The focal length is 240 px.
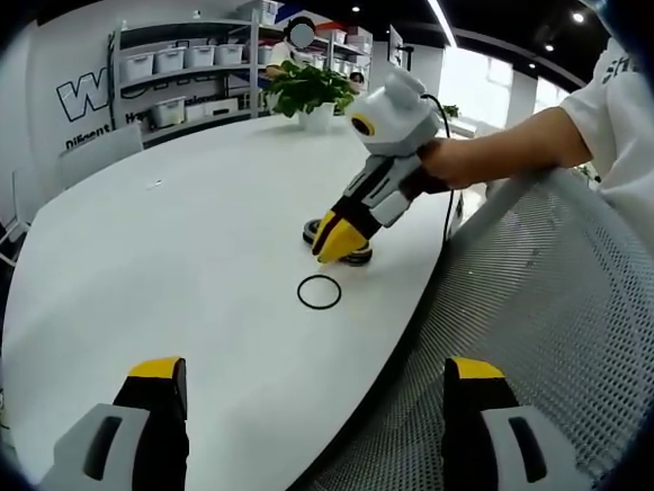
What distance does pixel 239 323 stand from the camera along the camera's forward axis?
194mm

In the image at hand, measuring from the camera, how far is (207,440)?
0.355 feet

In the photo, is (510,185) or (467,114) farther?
(467,114)

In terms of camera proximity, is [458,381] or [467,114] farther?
[467,114]

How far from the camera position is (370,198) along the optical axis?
0.689 feet

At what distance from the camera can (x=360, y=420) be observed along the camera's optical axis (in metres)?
0.144

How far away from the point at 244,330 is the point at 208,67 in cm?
242.7

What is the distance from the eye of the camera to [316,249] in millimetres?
243

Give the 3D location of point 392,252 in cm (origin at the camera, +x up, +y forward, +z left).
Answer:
(-0.9, 29.0, -8.1)

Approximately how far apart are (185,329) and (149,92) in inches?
110.15

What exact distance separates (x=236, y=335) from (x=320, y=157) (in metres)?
0.509

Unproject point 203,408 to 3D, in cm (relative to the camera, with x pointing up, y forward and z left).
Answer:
(-11.9, 12.8, 9.2)

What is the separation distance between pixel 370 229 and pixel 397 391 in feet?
0.472

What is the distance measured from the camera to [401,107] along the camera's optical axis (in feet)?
0.575

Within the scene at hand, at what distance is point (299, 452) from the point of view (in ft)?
0.372

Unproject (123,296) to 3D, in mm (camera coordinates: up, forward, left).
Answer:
(-57, 195, 235)

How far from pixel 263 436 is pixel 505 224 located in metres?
0.315

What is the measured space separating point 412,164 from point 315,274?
5.77 inches

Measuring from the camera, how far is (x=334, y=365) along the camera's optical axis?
171 millimetres

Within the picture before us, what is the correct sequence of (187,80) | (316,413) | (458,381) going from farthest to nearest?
1. (187,80)
2. (316,413)
3. (458,381)

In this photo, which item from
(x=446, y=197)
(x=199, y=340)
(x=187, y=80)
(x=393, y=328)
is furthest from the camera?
(x=187, y=80)

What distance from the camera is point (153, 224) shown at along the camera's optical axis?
0.310 m

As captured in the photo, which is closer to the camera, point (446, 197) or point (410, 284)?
point (410, 284)
